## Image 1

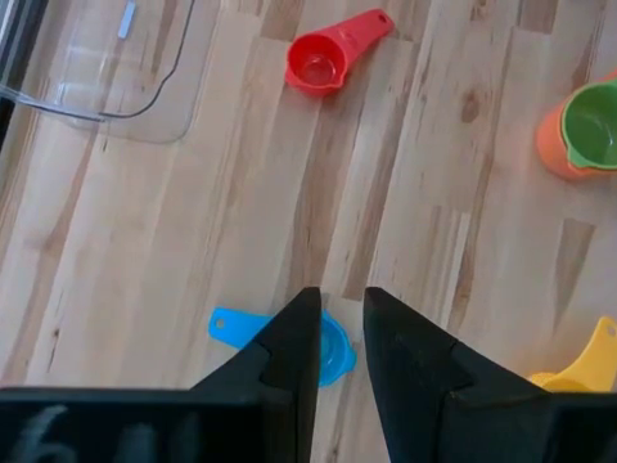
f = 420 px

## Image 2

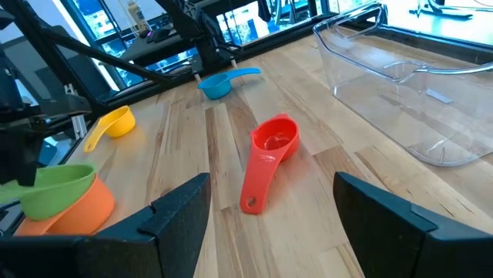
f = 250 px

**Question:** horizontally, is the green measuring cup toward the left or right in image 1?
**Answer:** Right.

